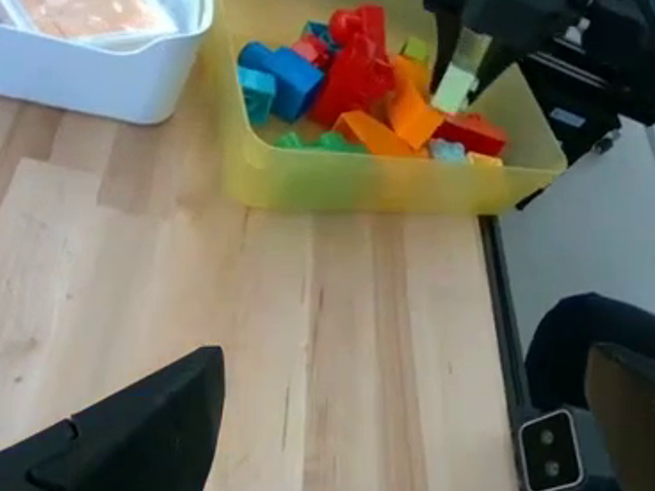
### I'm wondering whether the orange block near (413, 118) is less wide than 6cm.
yes

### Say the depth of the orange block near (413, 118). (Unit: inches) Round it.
17in

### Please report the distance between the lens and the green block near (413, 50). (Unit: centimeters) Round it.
50cm

